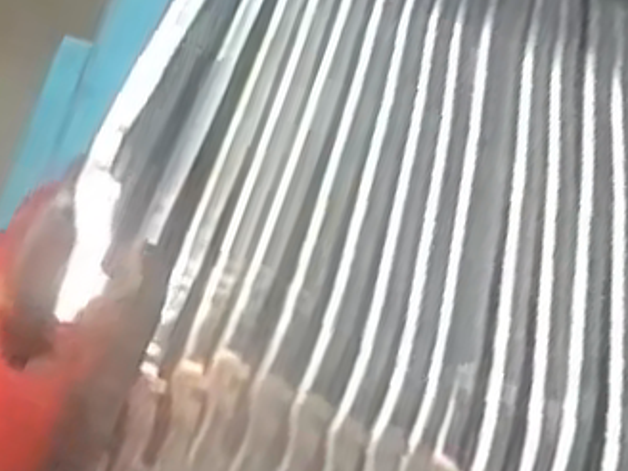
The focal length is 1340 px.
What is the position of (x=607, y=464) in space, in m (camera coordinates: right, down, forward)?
(0.100, 0.078, 0.477)

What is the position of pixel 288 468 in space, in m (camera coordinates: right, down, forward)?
(-0.009, 0.078, 0.454)

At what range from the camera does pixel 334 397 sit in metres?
0.457

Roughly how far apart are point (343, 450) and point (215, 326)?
6.0 centimetres

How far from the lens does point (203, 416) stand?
45.0 centimetres

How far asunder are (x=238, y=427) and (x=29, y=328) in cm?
9.9

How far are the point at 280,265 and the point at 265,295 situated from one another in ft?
0.050

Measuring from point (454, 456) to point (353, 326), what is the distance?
2.20 inches

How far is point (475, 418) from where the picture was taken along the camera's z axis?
0.477 metres

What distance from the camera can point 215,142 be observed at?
51.6cm

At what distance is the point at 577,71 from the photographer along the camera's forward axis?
638 mm

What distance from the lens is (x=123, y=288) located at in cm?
39.9

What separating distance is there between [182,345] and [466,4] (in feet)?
0.928

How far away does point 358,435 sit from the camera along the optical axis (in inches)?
18.06

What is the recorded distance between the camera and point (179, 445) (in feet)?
1.475

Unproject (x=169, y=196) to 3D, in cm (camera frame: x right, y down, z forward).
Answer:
(-5.4, -1.5, 49.7)

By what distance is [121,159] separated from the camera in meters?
0.427

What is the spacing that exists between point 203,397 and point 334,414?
4.4cm
